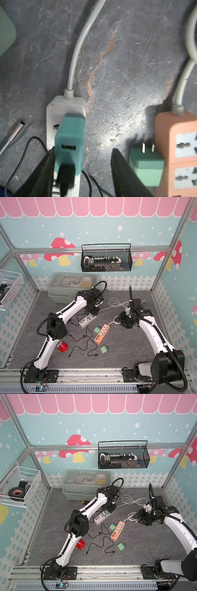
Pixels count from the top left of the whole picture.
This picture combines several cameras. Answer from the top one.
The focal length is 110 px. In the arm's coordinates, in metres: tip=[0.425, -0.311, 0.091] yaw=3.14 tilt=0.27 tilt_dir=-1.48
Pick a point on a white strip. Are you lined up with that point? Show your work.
White strip: at (65, 105)
Spot straight below the gripper: (82, 155)
Offset right in the picture ≈ -0.021 m
Offset up in the picture ≈ 0.030 m
Picture right, in the arm's axes = (cos(yaw), sin(yaw)) = (cos(3.14), sin(3.14)) = (-1.000, 0.002)
Picture up, in the arm's axes = (-sin(yaw), cos(yaw)) = (-0.002, -1.000)
Move = offset right × picture right + offset up × picture up = -0.021 × (-1.000, 0.002) + 0.030 × (-0.002, -1.000) = (0.021, -0.030) m
Goal = tip + move = (0.425, -0.311) + (0.021, -0.030) = (0.446, -0.341) m
Length of the move = √(0.021² + (-0.030)²) = 0.037 m
Lined up (within 0.02 m)? 0.037 ≥ 0.02, so no
